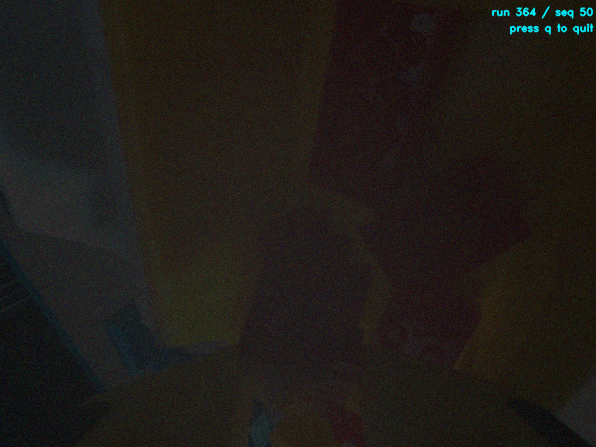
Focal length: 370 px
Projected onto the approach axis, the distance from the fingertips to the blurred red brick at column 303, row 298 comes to 0.2 inches.
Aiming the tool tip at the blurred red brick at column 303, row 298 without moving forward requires 0.0 inches left and 0.6 inches up.
